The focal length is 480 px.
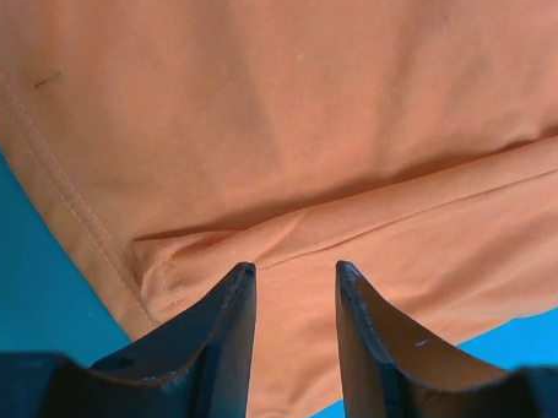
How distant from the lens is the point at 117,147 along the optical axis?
170 millimetres

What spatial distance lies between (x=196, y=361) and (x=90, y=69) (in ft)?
0.384

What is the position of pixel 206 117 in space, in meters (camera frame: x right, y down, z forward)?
(-0.026, -0.033, 0.174)

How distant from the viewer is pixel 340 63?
178 millimetres

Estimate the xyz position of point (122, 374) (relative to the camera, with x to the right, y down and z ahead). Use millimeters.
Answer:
(-22, 24, 69)

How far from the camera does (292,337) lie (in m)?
0.232

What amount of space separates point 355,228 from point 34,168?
0.124 metres

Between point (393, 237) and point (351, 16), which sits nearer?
point (351, 16)

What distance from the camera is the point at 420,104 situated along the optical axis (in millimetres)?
194

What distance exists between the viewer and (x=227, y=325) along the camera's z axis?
0.308 ft

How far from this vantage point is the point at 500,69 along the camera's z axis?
196mm

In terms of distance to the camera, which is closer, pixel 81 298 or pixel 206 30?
pixel 206 30

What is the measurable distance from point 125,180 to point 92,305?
5.9 centimetres

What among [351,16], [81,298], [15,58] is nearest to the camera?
[15,58]

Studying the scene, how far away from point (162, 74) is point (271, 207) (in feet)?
0.224

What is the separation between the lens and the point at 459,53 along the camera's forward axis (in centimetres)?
18.8

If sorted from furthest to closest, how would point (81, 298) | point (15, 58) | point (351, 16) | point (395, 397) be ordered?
point (81, 298) > point (351, 16) > point (15, 58) > point (395, 397)

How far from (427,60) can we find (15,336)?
199mm

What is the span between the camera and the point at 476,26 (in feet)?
0.605

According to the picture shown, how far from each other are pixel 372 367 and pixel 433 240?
16.0 centimetres

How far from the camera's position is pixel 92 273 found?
0.192m

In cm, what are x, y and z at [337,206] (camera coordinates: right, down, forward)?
(2.5, -0.1, 20.0)
